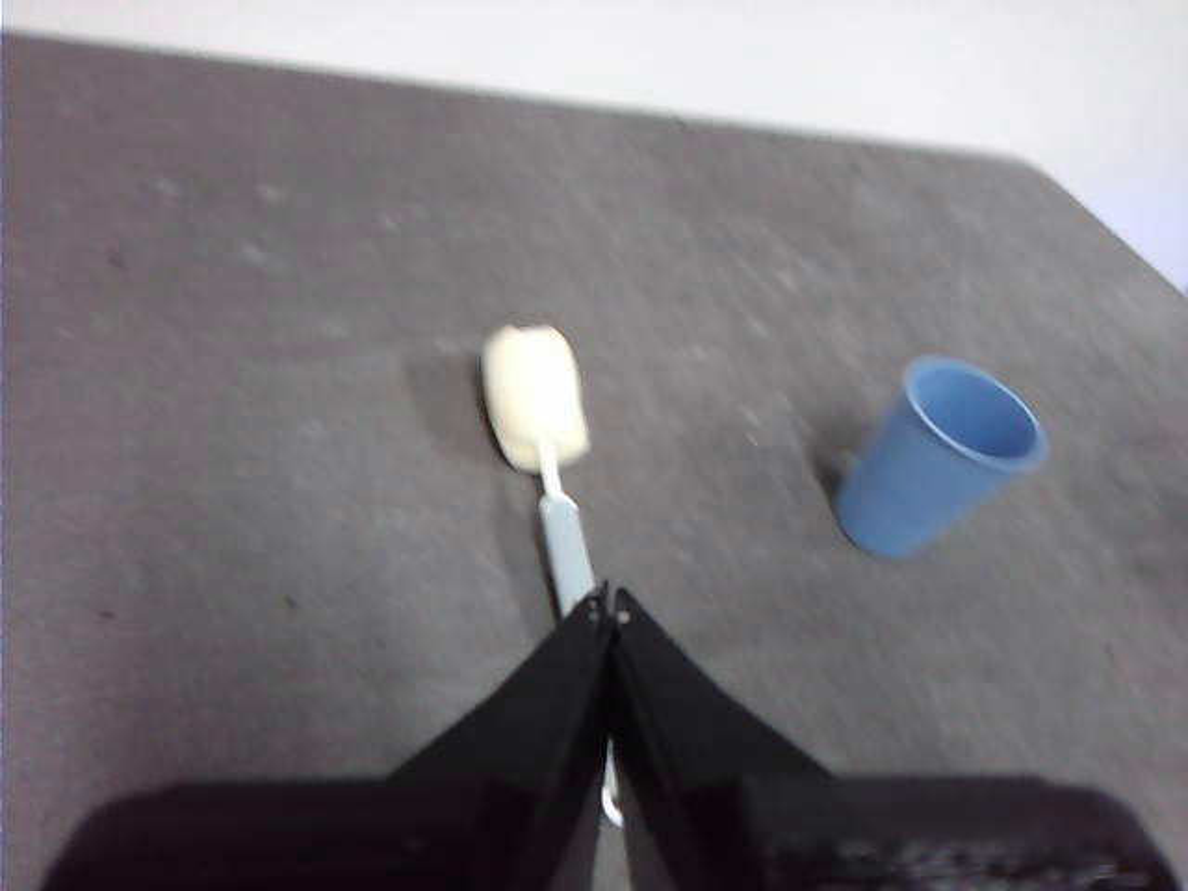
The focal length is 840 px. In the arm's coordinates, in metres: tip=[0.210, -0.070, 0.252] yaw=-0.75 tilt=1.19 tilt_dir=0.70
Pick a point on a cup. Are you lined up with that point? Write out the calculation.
Cup: at (940, 459)
Going straight down, the gripper lands: below the picture
Error right in the picture ≈ 0.227 m
Error up in the picture ≈ 0.242 m
Picture right, in the arm's axes = (cos(yaw), sin(yaw)) = (cos(-0.75), sin(-0.75)) = (0.732, -0.682)
Picture up, in the arm's axes = (-sin(yaw), cos(yaw)) = (0.682, 0.732)
Move = error right · picture right + error up · picture up = 0.227 · (0.732, -0.682) + 0.242 · (0.682, 0.732) = (0.331, 0.022) m
Target = tip + move = (0.210, -0.070) + (0.331, 0.022) = (0.541, -0.048) m
Distance to move = √(0.331² + 0.022²) = 0.332 m
Lined up (within 0.02 m)? 0.332 ≥ 0.02, so no
